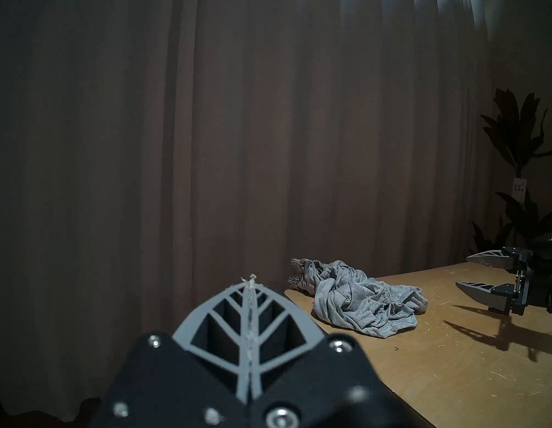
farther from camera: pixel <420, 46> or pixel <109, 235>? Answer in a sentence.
Of pixel <420, 46> and pixel <109, 235>, the one farther from the camera is pixel <420, 46>.

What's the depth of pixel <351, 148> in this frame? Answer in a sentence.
In this image, the depth of pixel <351, 148> is roughly 120.7 centimetres.

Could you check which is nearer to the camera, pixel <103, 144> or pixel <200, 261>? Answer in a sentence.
When pixel <103, 144> and pixel <200, 261> are compared by distance to the camera, the closer is pixel <103, 144>.

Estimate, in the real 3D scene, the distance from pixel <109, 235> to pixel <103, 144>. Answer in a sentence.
Going straight from pixel <109, 235> to pixel <103, 144> covers 30.3 centimetres.

